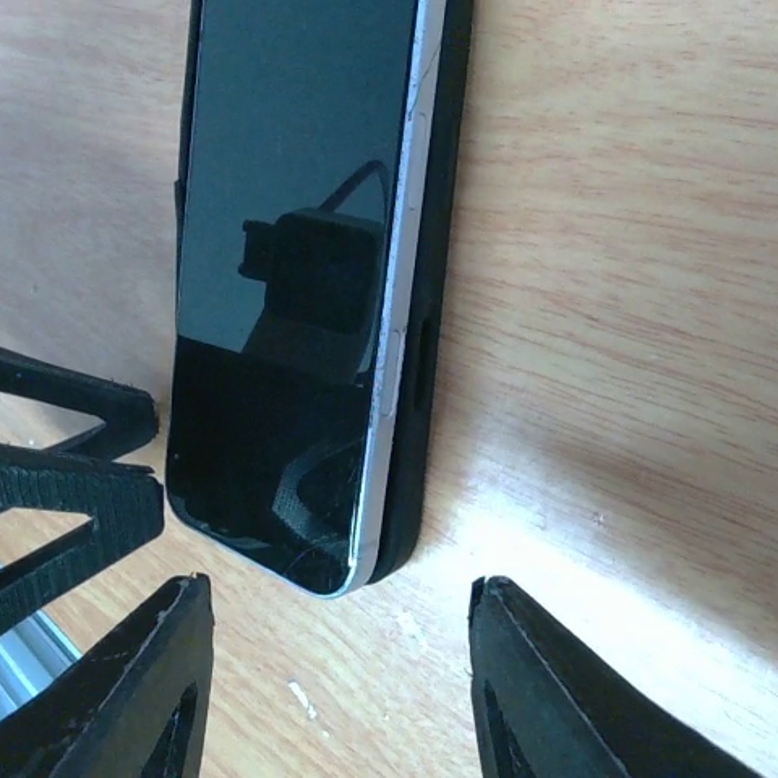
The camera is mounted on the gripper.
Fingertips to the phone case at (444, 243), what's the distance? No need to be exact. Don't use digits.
three inches
